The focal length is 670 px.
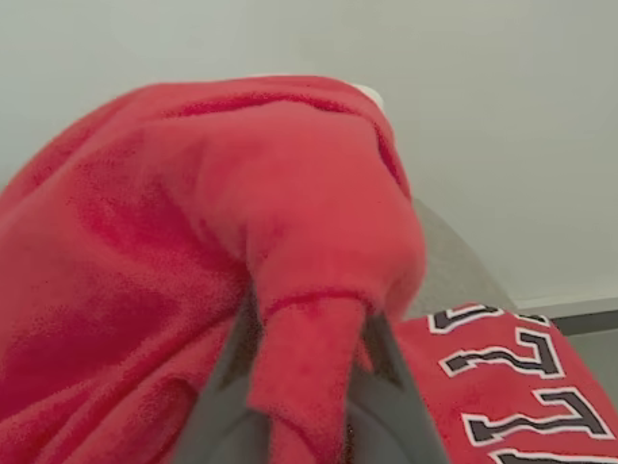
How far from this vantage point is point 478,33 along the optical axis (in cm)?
54.2

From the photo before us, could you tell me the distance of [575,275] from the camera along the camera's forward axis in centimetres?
74.0

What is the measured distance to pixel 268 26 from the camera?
0.500 metres

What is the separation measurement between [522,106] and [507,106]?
1.5 centimetres

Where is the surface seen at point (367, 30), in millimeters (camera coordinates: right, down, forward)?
(46, -156, 521)

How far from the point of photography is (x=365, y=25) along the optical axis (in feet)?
1.699

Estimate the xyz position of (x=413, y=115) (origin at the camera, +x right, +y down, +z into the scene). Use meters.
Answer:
(0.090, -0.100, 0.571)

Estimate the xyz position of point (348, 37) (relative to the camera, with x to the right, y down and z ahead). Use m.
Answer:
(0.031, -0.150, 0.520)

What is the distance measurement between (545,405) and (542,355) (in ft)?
0.102

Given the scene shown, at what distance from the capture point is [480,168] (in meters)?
0.621

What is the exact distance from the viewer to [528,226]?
2.222 ft

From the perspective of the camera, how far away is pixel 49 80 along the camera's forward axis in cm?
48.3

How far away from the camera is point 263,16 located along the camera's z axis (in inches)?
19.53

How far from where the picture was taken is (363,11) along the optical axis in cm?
51.2
